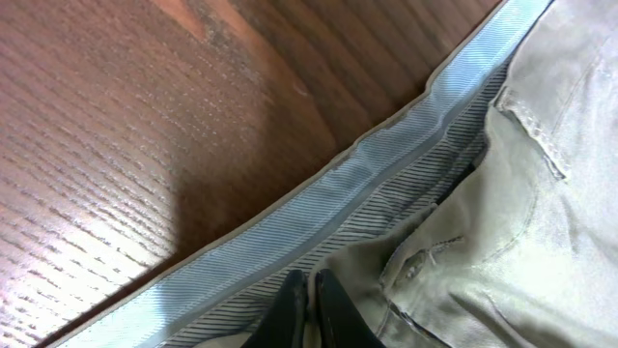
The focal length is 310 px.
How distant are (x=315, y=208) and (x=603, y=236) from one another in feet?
0.554

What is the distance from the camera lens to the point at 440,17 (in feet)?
0.451

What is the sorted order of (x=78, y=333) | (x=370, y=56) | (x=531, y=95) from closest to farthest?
(x=78, y=333) → (x=370, y=56) → (x=531, y=95)

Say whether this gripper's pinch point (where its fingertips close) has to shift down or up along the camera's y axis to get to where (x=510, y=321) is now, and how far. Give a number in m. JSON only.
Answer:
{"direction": "down", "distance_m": 0.038}

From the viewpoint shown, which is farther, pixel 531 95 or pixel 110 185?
pixel 531 95

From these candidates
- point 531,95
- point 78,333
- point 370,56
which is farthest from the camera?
point 531,95

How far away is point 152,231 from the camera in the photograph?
10.7 cm

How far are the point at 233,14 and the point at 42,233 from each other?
0.311 feet

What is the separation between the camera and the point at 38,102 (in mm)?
95

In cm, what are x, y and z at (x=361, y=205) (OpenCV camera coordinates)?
(2.0, 1.2, 12.8)

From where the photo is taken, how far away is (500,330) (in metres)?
0.151

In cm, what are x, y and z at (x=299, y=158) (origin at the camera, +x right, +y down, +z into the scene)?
(-0.5, -0.6, 12.1)

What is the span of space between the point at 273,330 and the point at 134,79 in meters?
0.090

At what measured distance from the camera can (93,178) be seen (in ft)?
0.329

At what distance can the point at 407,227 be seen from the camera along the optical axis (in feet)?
0.444

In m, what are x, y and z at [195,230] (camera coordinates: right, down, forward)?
(-0.041, 0.020, 0.111)

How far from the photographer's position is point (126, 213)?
0.104 meters

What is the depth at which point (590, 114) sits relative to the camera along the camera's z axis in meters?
0.164

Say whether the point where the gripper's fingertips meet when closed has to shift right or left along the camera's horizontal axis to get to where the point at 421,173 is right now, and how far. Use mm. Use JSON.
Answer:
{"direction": "right", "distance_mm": 48}

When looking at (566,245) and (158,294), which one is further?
(566,245)

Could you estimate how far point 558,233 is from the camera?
158 millimetres

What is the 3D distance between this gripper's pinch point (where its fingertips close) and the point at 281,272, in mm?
26

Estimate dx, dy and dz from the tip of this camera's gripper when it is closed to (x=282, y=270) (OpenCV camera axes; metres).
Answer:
(-0.010, 0.002, 0.023)

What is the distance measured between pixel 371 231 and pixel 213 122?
75 mm

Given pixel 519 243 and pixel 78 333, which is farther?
pixel 519 243

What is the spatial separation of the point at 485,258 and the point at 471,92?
0.247ft

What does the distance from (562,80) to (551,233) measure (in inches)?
3.04
